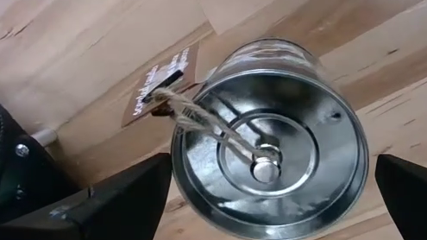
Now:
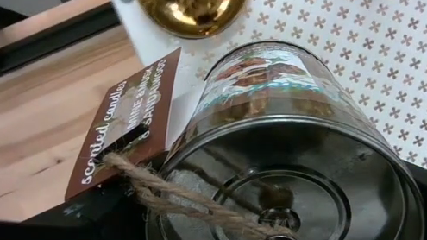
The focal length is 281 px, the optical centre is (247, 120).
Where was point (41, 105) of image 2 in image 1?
out of view
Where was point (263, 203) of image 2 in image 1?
moved
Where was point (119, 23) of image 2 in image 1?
out of view
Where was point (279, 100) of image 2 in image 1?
moved
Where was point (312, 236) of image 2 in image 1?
moved
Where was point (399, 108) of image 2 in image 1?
out of view
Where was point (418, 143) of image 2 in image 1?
out of view
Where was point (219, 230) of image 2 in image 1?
moved
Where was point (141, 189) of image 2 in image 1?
on the gripper
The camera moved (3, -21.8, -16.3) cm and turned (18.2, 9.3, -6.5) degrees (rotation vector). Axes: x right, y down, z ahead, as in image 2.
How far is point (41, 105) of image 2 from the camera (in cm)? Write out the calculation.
Same point in image 1: out of view, so can't triangulate
Estimated depth ≈ 31.5 cm
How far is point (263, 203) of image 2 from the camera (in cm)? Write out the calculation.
Same point in image 1: it moved, so can't triangulate
Estimated depth ≈ 7.5 cm
